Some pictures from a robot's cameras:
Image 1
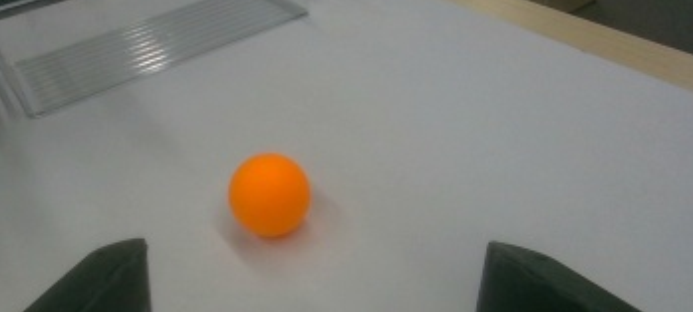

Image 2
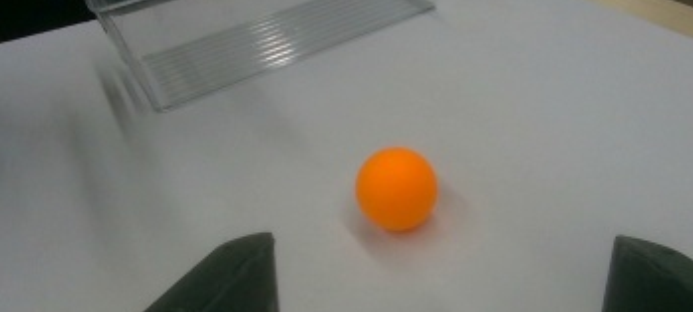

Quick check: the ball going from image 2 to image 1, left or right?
Left.
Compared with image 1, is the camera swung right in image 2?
No.
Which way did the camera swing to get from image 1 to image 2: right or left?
Left.
